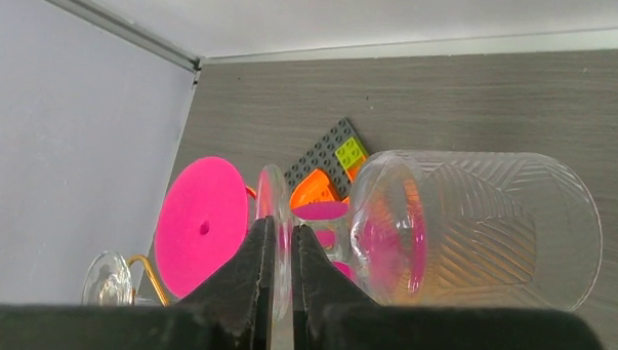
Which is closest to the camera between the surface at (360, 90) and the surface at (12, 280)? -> the surface at (360, 90)
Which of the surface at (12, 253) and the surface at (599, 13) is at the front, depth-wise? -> the surface at (599, 13)
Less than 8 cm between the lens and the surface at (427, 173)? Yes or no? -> no
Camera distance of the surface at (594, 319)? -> 40 cm
